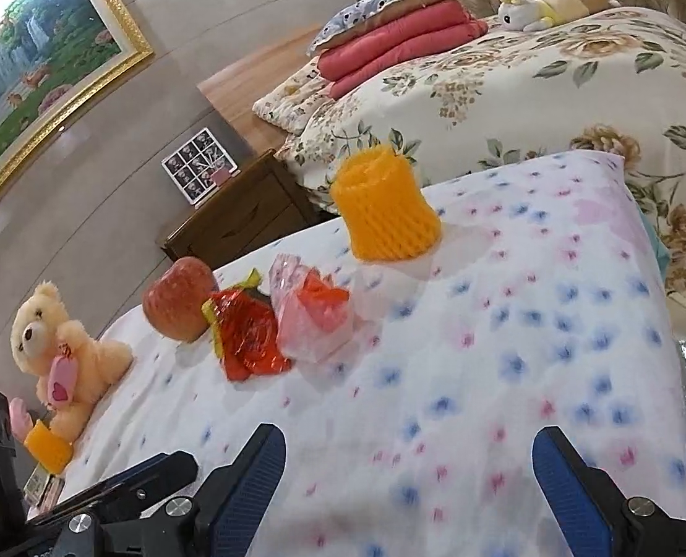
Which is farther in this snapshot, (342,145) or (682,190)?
(342,145)

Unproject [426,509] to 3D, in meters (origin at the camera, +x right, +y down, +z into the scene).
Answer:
(0.030, 0.090, 0.127)

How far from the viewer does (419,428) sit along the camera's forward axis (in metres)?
0.159

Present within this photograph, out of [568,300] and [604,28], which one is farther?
[604,28]

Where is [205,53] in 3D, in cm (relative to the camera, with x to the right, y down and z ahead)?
(-69.6, -108.7, 151.8)

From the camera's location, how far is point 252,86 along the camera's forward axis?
154.1cm

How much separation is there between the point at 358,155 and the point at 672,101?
598 millimetres

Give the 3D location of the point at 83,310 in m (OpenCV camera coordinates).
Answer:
(-1.147, 0.094, 1.384)

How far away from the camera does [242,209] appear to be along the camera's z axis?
1370mm

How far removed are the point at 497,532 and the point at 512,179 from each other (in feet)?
0.840

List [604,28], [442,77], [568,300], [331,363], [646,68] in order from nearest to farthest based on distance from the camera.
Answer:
[568,300]
[331,363]
[646,68]
[604,28]
[442,77]

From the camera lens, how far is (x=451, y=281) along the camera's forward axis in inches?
8.80

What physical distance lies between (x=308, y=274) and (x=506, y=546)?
0.206 meters

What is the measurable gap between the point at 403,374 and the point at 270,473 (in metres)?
0.104

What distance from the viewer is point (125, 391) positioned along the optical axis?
17.15 inches

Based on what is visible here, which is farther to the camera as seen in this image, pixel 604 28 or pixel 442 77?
pixel 442 77

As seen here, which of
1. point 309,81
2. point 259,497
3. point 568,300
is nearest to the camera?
point 259,497

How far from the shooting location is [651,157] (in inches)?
19.09

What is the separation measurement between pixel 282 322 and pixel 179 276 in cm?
20.0

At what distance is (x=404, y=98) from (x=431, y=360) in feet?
2.981

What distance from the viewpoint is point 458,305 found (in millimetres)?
204

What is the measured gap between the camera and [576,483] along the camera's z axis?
0.068 meters

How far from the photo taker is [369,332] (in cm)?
23.2
